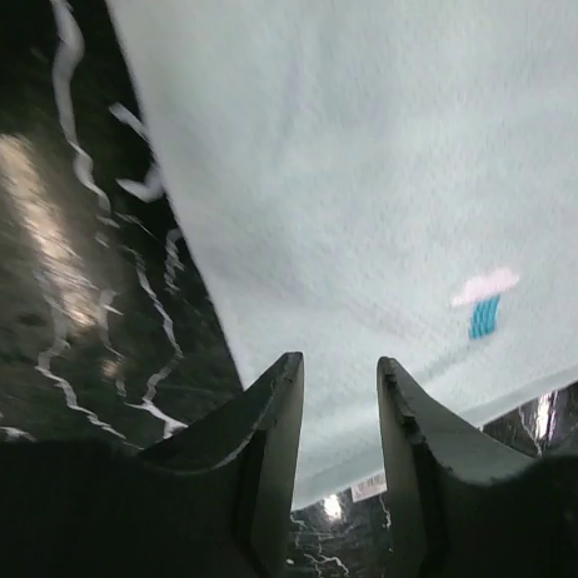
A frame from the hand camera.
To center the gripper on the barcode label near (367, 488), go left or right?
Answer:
Right.
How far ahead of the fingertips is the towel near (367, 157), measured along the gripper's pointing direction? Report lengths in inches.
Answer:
About 3.2 inches.
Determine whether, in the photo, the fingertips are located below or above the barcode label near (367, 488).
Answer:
Above.
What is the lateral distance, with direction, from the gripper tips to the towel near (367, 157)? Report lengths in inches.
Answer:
0.4 inches right.
